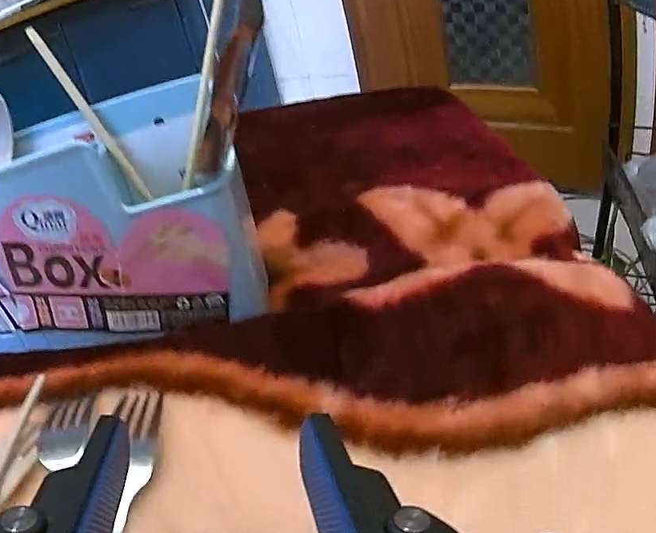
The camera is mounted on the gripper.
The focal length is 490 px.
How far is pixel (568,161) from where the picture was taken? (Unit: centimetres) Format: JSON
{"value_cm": 132.0}
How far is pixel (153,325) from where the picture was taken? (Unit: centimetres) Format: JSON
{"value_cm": 22.7}
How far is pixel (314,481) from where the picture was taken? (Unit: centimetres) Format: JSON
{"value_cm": 10.5}
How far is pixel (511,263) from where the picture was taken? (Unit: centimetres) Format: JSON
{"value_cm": 23.2}
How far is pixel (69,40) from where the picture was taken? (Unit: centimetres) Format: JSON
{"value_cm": 82.0}
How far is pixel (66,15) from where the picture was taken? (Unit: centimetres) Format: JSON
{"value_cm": 80.0}
